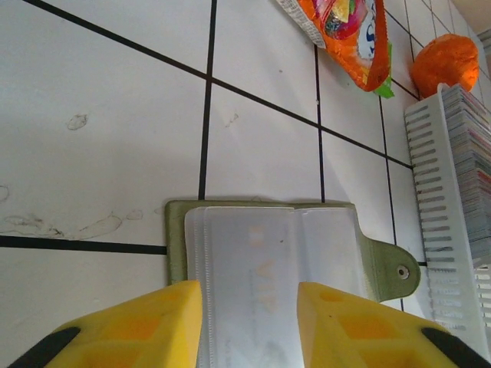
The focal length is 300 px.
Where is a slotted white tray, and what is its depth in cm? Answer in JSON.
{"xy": [457, 310], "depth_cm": 26.9}
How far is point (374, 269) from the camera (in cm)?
22.6
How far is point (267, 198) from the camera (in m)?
0.187
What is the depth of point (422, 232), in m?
0.307
